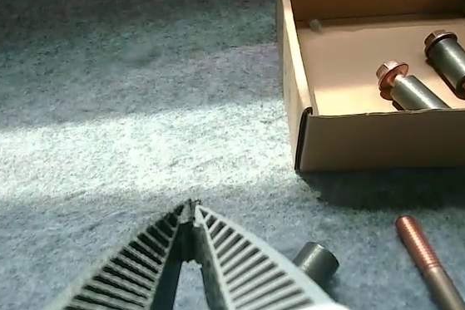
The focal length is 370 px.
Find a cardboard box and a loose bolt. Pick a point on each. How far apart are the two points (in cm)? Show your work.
Cardboard box: at (383, 140), depth: about 19.3 cm
Loose bolt: at (436, 273), depth: about 16.8 cm
Offset across the image: about 6.1 cm
Depth offset = 19.3 - 16.8 = 2.5 cm
Distance = sqrt(offset across the image^2 + depth offset^2) = sqrt(6.1^2 + 2.5^2) = 6.6 cm
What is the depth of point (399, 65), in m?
0.236
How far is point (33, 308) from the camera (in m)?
0.185
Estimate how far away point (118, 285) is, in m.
0.091
